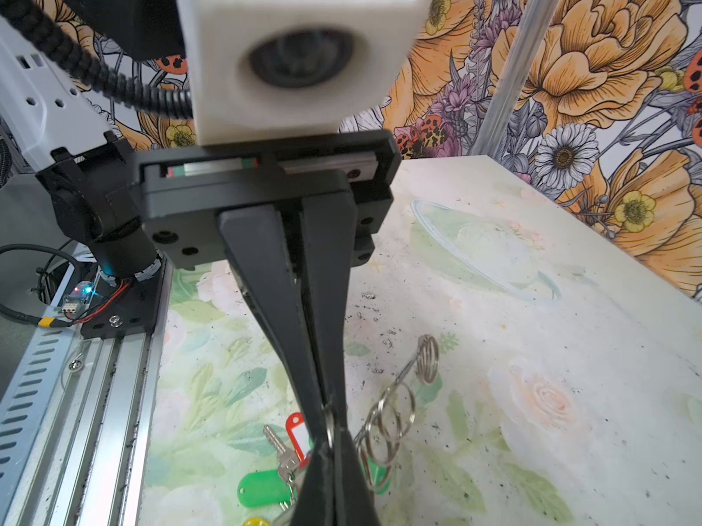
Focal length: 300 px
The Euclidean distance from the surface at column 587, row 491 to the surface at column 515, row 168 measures 67.3 centimetres.
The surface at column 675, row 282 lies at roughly 50.1 centimetres from the camera.
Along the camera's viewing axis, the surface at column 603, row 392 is 32.6 centimetres out.
